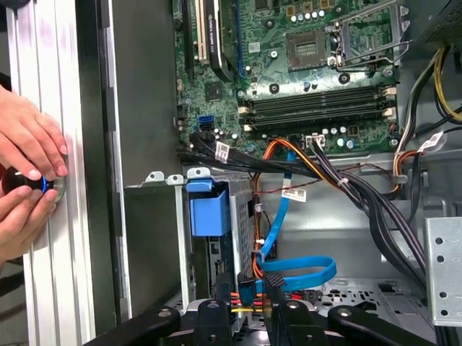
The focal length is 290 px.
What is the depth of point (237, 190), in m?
0.228
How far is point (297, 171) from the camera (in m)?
0.269
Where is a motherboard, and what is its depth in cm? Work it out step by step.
Pixel: (300, 71)
Opposite edges: (177, 77), (397, 77)
Apparent size = 397 - 177 = 220 px
Physical size ≈ 24.8 cm
Depth = focal length · physical size / apparent size = 290 · 24.8 / 220 = 32.7 cm
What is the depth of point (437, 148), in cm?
21.3
